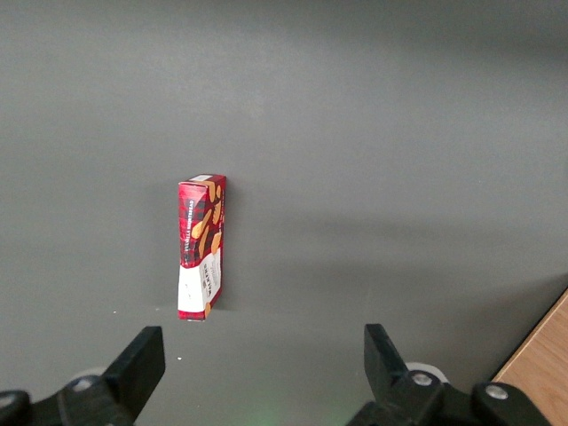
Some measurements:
point (504, 213) depth value (cm): 54
pixel of the red snack box: (203, 257)
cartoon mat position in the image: not in view
